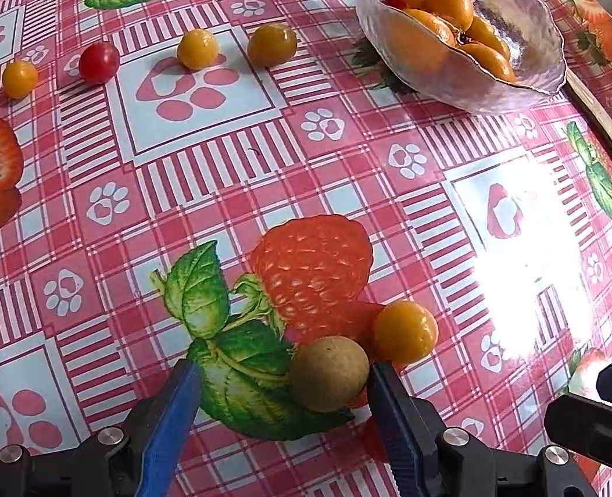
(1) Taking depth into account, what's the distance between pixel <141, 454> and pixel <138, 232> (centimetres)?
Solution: 8.8 centimetres
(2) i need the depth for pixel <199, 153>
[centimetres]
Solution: 14.1 centimetres
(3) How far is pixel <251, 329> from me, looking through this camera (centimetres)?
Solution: 12.7 centimetres
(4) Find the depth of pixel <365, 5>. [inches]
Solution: 5.6 inches
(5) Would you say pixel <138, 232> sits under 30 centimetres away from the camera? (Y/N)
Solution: Y
